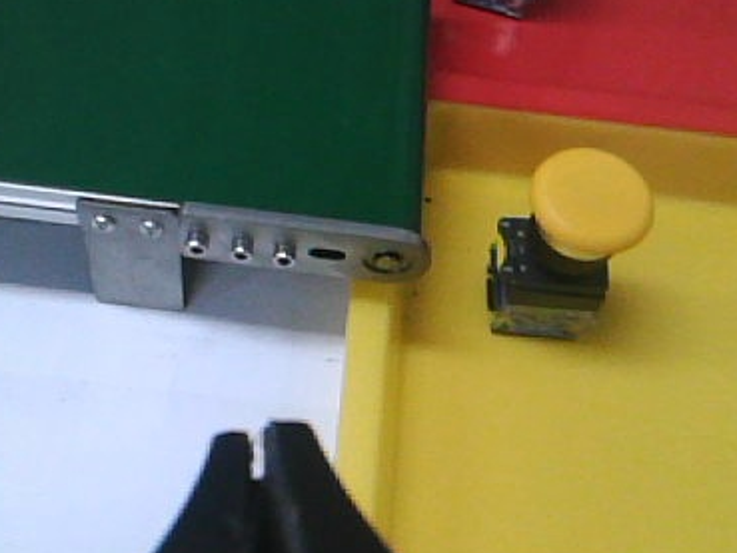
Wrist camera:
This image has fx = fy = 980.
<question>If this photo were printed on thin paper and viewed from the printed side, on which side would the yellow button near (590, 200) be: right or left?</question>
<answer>right</answer>
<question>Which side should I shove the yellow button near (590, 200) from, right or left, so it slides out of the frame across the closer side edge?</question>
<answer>left</answer>
